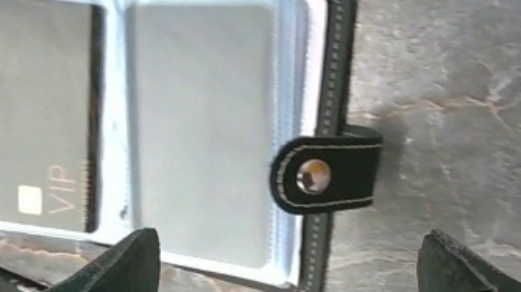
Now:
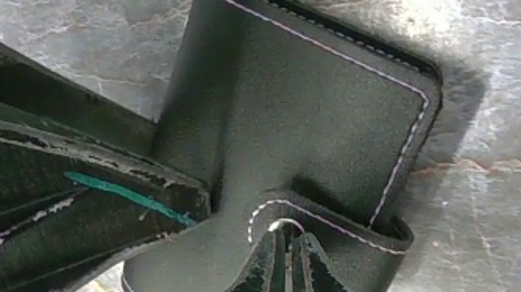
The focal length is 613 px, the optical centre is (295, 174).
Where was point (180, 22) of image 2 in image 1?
hidden
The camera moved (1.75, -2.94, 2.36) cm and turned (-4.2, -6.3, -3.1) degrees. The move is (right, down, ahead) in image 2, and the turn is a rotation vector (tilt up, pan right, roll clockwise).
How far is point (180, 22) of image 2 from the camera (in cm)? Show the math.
Match in image 1: hidden, so can't triangulate
Estimated depth ~ 18.9 cm
